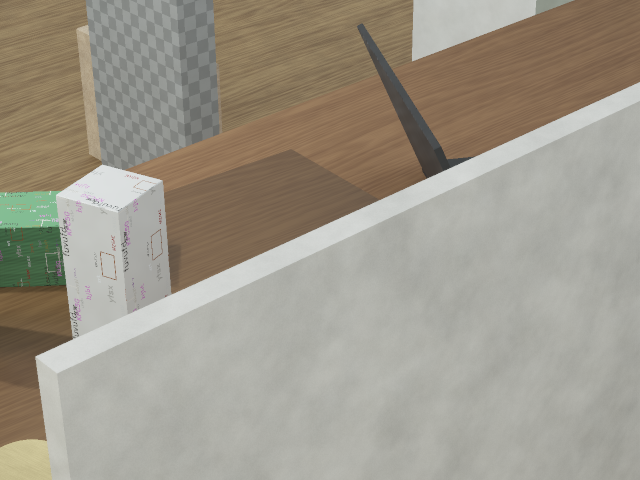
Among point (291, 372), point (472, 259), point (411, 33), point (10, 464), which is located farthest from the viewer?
point (411, 33)

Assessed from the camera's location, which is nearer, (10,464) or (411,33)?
(10,464)

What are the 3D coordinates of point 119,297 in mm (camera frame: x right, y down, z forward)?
(-185, 53, 1238)

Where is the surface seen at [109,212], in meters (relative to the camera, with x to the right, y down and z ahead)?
(-0.187, -0.024, 1.195)

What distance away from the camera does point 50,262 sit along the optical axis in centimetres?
147.6

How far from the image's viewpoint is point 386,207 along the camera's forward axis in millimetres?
817

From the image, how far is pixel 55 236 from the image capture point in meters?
1.46

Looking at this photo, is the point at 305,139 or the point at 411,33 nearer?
the point at 305,139

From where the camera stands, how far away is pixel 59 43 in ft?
13.37

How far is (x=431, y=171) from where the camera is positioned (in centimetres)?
155.2

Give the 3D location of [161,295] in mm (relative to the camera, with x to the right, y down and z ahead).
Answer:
(-152, 53, 1288)

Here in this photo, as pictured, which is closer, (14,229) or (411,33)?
(14,229)

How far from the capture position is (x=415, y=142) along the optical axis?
5.207ft

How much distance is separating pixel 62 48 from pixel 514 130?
8.122 ft

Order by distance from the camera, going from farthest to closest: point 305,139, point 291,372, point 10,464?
point 305,139
point 10,464
point 291,372

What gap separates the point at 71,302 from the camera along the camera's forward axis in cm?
127.4

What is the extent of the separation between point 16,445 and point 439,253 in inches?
16.48

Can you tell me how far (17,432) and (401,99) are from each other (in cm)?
53.1

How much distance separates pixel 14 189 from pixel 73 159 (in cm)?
19.9

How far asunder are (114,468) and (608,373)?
19.14 inches

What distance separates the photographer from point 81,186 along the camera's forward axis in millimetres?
1232

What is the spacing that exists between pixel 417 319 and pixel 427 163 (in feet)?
2.32

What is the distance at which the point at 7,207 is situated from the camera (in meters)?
1.49
